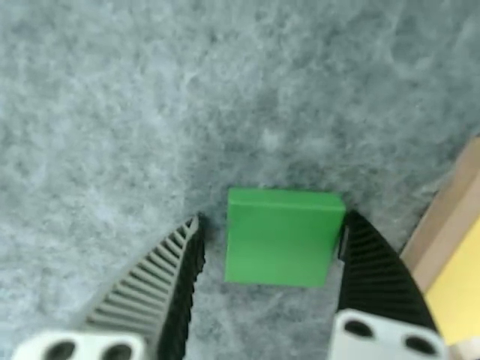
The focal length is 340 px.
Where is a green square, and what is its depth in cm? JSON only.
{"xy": [282, 230], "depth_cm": 10.6}
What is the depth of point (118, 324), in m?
0.08
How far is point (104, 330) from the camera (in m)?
0.07
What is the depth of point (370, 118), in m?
0.10
